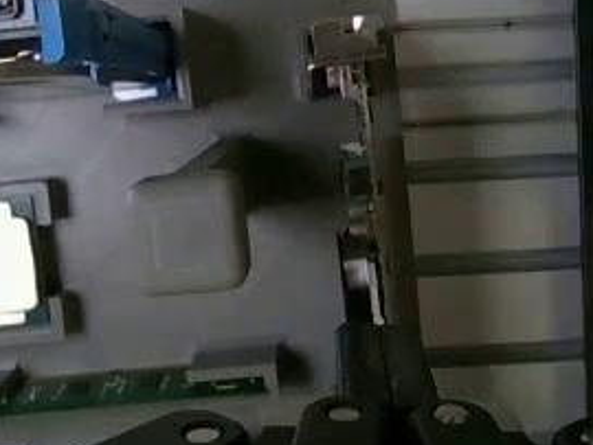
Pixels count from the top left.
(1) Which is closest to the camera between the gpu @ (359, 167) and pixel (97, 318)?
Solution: The gpu @ (359, 167).
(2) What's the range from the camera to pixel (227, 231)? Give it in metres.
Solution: Approximately 0.216 m.
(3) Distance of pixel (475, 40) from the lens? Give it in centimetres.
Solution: 35.1 cm from the camera.
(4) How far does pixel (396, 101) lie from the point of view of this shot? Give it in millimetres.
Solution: 351 mm from the camera.
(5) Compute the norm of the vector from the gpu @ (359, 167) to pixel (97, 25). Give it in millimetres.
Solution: About 113 mm apart.
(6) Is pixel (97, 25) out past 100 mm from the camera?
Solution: Yes.
